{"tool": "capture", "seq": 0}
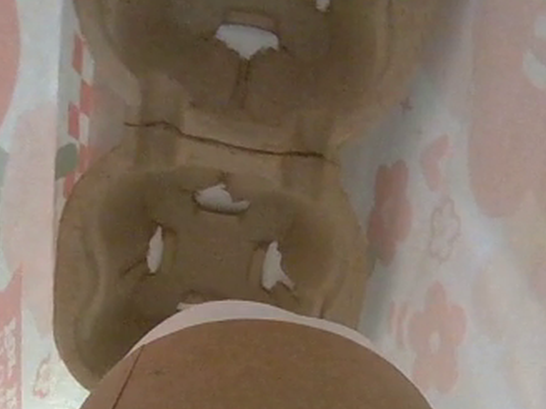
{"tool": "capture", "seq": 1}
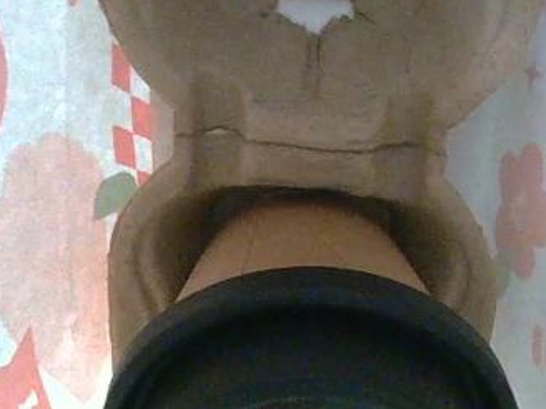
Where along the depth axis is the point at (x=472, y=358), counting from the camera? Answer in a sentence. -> Measured from the camera, the point at (x=472, y=358) is 12.3cm away.
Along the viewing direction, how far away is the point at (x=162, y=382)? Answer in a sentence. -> Judging by eye, the point at (x=162, y=382) is 12.3cm from the camera.
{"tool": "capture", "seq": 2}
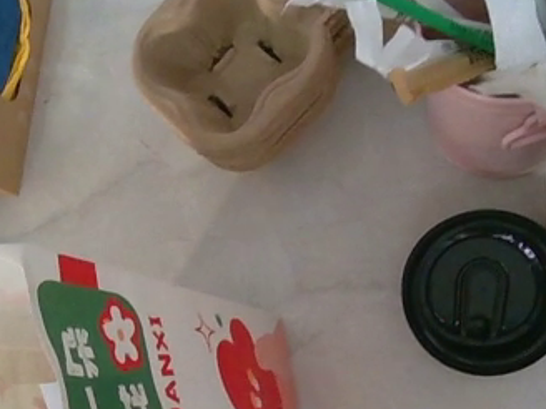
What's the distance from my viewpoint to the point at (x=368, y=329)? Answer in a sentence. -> The point at (x=368, y=329) lies at roughly 40.3cm from the camera.
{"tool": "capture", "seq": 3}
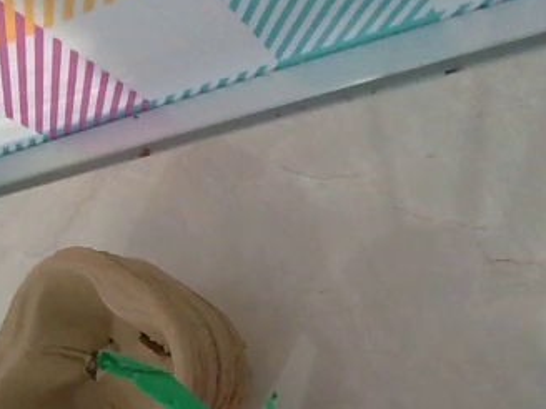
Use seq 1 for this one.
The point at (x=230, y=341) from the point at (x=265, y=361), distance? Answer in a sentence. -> The direct distance between the point at (x=230, y=341) and the point at (x=265, y=361) works out to 0.8cm.
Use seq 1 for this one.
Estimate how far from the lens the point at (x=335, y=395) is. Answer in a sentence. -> Along the camera's viewing axis, the point at (x=335, y=395) is 11.5cm out.
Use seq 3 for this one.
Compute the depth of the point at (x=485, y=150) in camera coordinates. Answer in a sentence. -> Looking through the camera, the point at (x=485, y=150) is about 30.5cm away.
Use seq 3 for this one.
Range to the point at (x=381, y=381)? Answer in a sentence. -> The point at (x=381, y=381) appears at a camera distance of 29.8cm.
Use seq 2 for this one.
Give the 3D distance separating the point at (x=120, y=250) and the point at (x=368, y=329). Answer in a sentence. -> As the crow flies, the point at (x=120, y=250) to the point at (x=368, y=329) is 18.2cm.
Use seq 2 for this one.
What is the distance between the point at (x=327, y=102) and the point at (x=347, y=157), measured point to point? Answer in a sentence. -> Taking depth into account, the point at (x=327, y=102) and the point at (x=347, y=157) are 5.2cm apart.
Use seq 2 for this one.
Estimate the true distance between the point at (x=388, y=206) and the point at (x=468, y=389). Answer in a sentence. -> The real-world distance between the point at (x=388, y=206) and the point at (x=468, y=389) is approximately 12.4cm.
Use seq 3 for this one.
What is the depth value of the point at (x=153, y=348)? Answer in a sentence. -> The z-distance from the camera to the point at (x=153, y=348) is 29.9cm.
